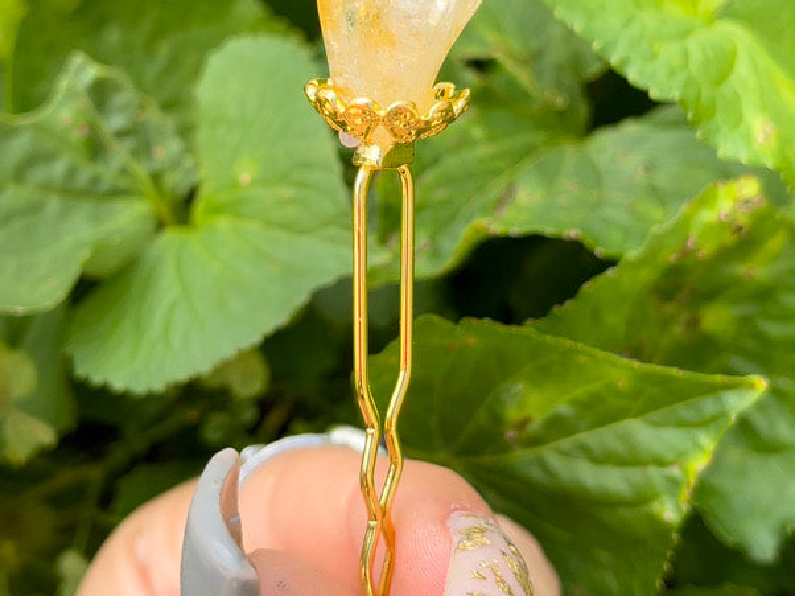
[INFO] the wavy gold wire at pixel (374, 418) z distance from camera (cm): 18.2
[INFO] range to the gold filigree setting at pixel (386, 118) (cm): 17.0
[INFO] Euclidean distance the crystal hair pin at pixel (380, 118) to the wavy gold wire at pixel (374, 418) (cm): 3.3
